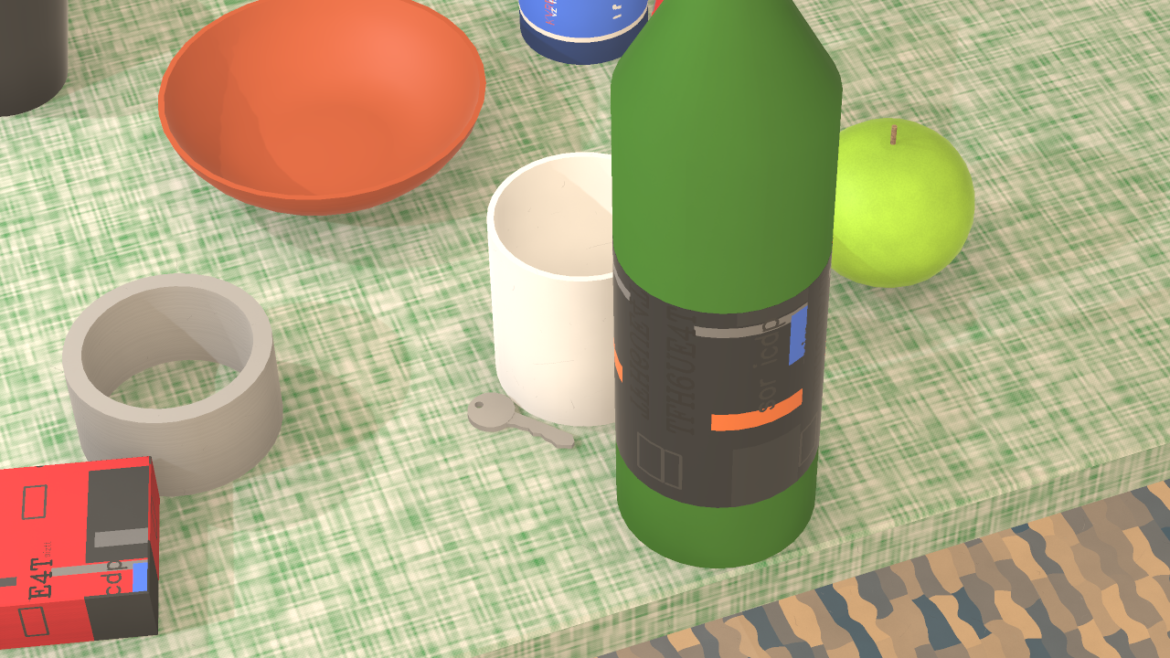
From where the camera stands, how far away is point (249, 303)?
3.885 feet

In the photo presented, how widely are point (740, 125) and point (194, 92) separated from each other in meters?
0.443

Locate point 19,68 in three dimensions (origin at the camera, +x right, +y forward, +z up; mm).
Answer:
(-285, 1328, 132)

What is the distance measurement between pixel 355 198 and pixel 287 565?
197mm

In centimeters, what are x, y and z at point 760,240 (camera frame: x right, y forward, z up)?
(6.7, 99.8, 3.3)

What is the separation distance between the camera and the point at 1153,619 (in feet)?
6.175

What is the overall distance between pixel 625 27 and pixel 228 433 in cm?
34.2

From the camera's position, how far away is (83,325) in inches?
46.31

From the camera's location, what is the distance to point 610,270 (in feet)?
4.043

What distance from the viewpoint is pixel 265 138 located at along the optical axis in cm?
133.0

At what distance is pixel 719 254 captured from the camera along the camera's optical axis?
3.283ft

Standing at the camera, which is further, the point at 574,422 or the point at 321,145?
the point at 321,145

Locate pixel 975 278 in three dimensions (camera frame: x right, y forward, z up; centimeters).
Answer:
(18.6, 125.6, 2.4)

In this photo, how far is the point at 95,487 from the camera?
1.133 m

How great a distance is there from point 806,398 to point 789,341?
1.77 inches

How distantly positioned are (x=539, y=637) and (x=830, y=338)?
0.714ft

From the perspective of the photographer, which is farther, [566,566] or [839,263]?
[839,263]

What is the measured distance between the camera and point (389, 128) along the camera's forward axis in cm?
133.4

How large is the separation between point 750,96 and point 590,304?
20.1 cm

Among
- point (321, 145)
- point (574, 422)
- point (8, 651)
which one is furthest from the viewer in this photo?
point (321, 145)

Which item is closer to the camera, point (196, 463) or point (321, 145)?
point (196, 463)

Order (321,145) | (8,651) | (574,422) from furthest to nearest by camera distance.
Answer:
(321,145) > (574,422) > (8,651)

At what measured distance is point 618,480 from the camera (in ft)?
3.760
